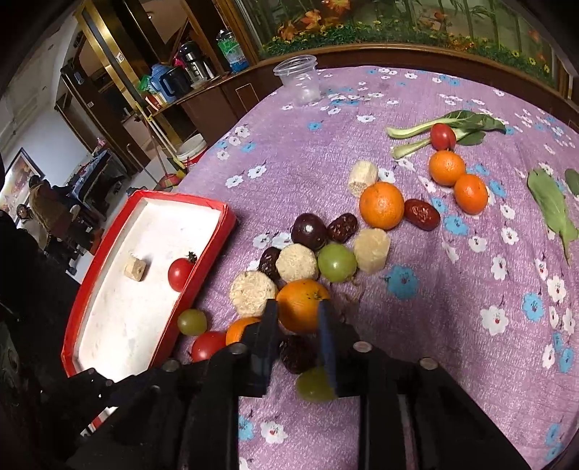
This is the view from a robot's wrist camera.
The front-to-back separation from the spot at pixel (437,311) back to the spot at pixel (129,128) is 111.5 in.
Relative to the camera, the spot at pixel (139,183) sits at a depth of 98.3 in.
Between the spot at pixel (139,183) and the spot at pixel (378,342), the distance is 135.0 in.
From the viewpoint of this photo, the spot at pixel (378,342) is 5.0 in away.
